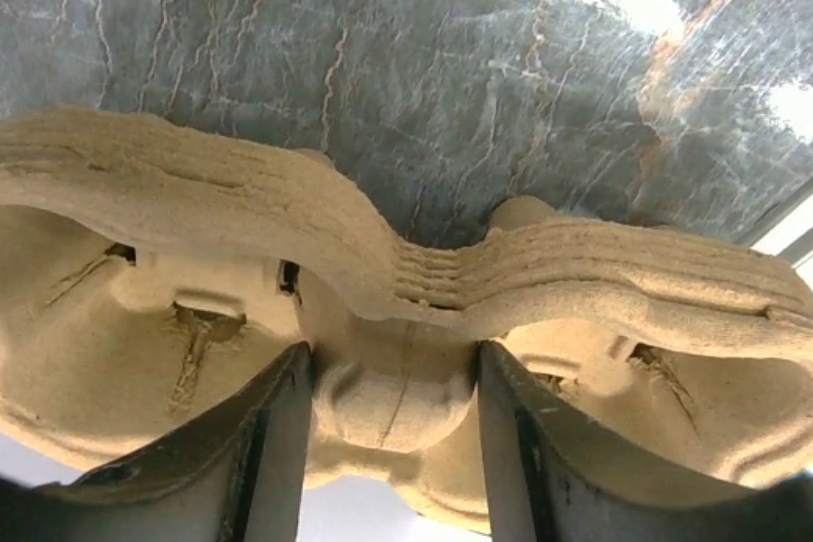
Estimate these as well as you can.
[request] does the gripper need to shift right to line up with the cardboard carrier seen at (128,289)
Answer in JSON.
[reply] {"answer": false}
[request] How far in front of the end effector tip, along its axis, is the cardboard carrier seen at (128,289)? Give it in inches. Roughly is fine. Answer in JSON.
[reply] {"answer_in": 1}
